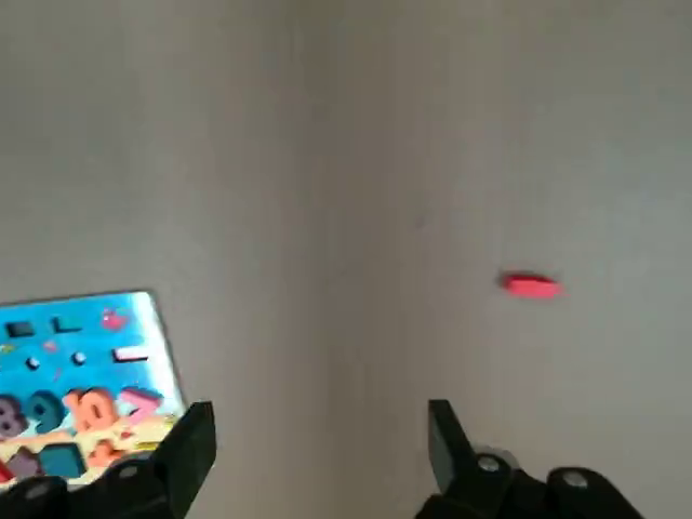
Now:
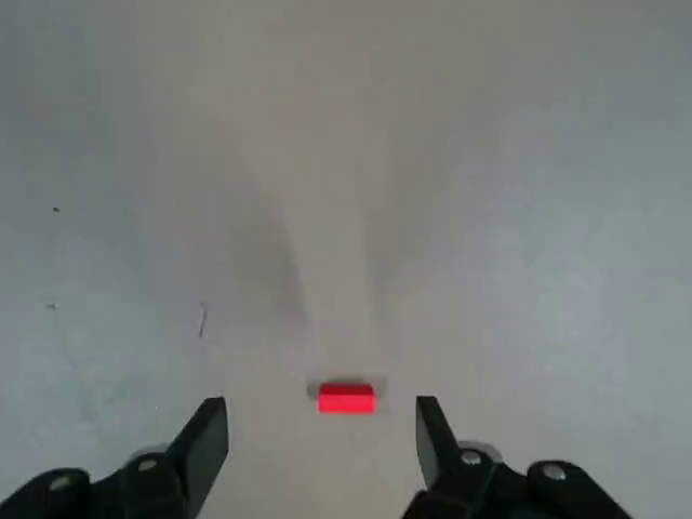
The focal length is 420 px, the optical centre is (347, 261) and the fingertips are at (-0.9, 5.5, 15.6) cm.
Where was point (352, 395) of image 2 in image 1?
[538, 284]
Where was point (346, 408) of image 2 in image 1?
[532, 293]
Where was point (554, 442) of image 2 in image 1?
out of view
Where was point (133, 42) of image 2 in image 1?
out of view
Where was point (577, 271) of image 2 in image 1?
out of view
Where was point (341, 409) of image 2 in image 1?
[527, 294]
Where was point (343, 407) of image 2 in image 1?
[529, 292]
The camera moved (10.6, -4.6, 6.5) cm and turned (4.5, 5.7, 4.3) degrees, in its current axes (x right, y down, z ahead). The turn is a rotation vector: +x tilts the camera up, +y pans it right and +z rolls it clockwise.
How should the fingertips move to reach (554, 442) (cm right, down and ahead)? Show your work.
Match in image 1: out of view, so can't triangulate
Depth ≈ 25.2 cm
Right of the camera ≈ 12.5 cm
Down from the camera ≈ 11.0 cm
From the fingertips = (right, down, depth) - fingertips = (12.5, 11.0, 25.2) - (-0.9, 5.5, 15.6) = (13.4, 5.5, 9.6) cm
Is that point where the fingertips would close? no
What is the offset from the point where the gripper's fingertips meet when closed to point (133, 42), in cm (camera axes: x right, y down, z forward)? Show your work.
Match in image 1: out of view, so can't triangulate
Depth ≈ 21.1 cm
Right of the camera ≈ -10.9 cm
Down from the camera ≈ -11.1 cm
From the fingertips = (right, down, depth) - fingertips = (-10.9, -11.1, 21.1) - (-0.9, 5.5, 15.6) = (-10.0, -16.6, 5.5) cm
Is that point where the fingertips would close? no
